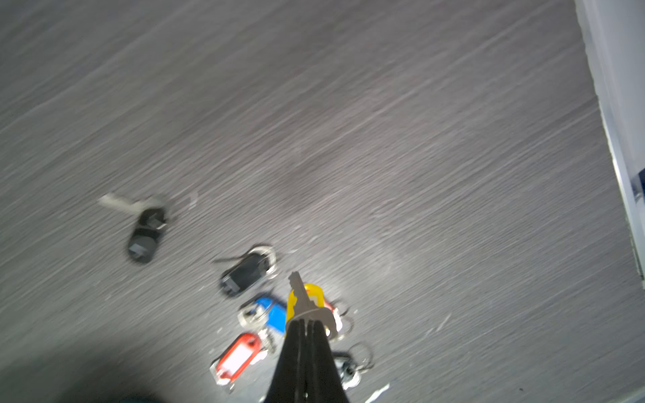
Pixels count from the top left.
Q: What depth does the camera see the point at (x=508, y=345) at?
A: It's roughly 22.5 cm from the lens.
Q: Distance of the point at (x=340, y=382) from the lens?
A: Its depth is about 6.2 cm.
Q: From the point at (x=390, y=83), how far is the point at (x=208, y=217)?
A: ~17.8 cm
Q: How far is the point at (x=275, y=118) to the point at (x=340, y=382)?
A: Around 16.2 cm.
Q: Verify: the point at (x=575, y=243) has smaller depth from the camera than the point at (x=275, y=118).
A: no
